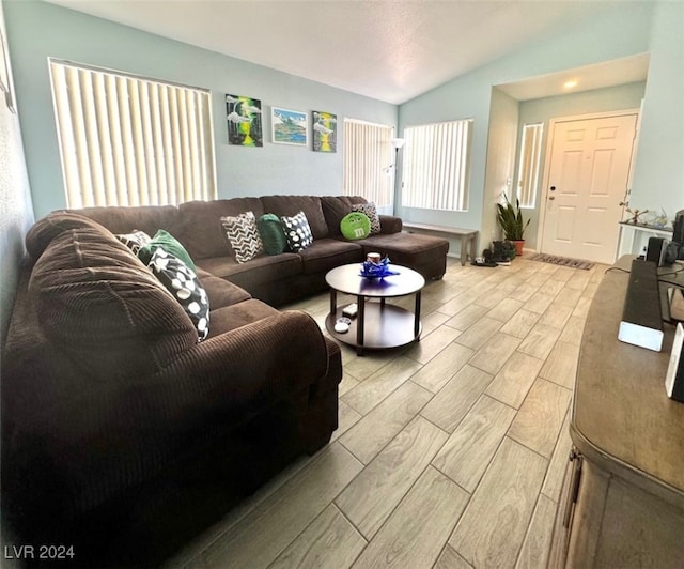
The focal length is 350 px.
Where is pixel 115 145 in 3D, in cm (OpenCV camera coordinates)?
(-183, -112, 280)

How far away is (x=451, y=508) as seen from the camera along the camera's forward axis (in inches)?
49.5

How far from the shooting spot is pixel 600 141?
460 centimetres

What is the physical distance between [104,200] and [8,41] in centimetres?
110

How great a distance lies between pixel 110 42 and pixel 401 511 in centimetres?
360

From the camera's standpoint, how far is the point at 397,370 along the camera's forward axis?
2148mm

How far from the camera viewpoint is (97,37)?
2580mm

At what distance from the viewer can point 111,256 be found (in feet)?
3.43

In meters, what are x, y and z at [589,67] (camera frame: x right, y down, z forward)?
(2.66, -2.33, 3.72)

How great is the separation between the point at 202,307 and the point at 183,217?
1770mm

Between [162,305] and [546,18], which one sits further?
[546,18]

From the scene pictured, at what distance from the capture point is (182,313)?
96cm

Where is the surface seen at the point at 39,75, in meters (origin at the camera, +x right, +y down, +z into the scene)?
(-2.12, -1.47, 2.42)

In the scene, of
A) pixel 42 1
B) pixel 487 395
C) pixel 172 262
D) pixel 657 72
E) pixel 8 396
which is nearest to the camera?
pixel 8 396

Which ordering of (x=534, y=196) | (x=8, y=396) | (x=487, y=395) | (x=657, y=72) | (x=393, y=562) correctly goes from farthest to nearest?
(x=534, y=196)
(x=657, y=72)
(x=487, y=395)
(x=393, y=562)
(x=8, y=396)

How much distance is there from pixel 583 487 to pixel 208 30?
366cm

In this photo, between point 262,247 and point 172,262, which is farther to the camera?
point 262,247

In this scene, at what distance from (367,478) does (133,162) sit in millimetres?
3013

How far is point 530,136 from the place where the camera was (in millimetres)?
5184

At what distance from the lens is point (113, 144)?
9.16 feet

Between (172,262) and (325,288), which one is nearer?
(172,262)

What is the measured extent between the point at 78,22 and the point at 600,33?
185 inches

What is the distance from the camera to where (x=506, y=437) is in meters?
1.61
